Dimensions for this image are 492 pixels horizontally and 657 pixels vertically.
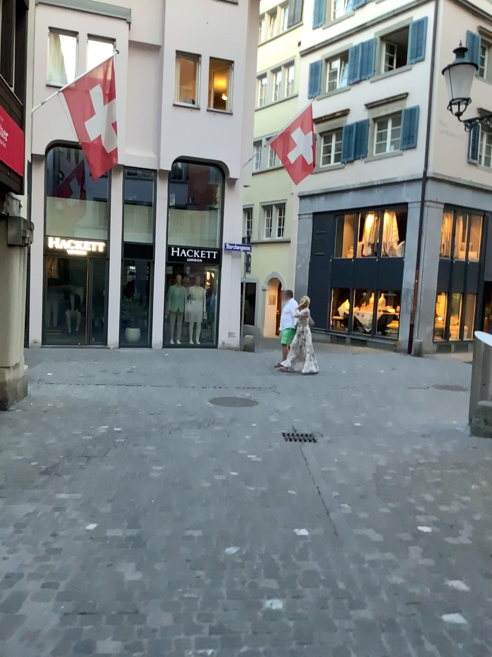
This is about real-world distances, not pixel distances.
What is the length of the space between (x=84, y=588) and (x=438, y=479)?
322 cm

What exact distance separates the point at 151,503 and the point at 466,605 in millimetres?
2092

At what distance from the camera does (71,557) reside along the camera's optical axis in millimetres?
2922

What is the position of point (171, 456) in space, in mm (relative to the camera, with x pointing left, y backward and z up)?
(669, -4965, -1235)

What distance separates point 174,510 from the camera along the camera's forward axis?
370 cm

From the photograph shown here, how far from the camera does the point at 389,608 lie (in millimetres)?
2605

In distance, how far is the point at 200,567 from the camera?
289 cm

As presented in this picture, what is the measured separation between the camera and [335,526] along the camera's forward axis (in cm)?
361

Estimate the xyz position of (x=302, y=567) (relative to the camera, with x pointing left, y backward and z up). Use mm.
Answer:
(-314, -2977, -1344)

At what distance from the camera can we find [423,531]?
359cm

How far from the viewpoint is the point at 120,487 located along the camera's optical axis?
4090 millimetres

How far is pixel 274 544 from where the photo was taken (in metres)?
3.26

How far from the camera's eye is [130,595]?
2570mm

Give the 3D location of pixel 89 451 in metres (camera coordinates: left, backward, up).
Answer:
(1.43, -4.99, -1.19)
